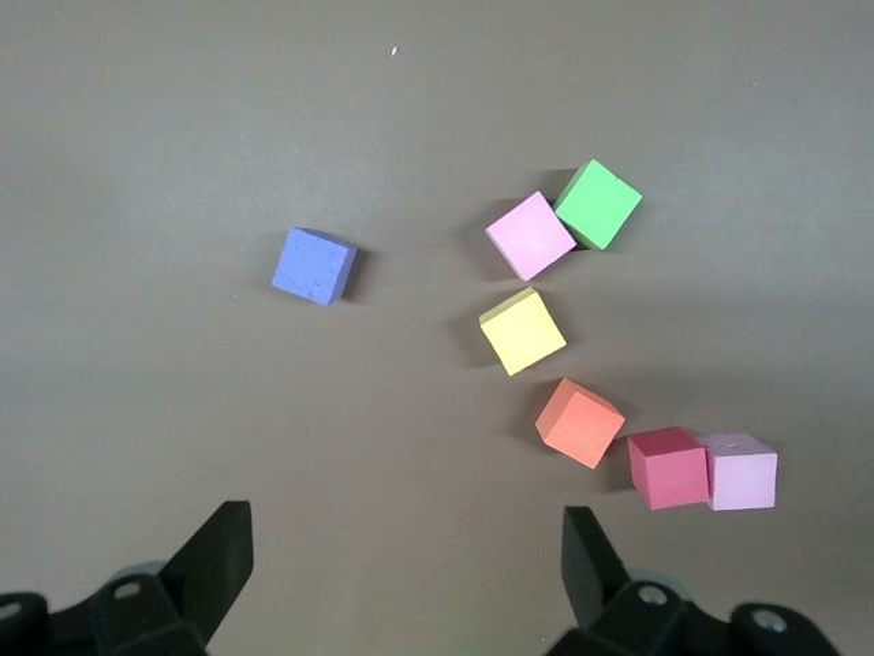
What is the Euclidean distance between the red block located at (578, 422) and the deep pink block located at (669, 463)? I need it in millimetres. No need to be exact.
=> That's roughly 104 mm.
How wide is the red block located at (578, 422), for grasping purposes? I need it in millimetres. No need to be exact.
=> About 73 mm across.
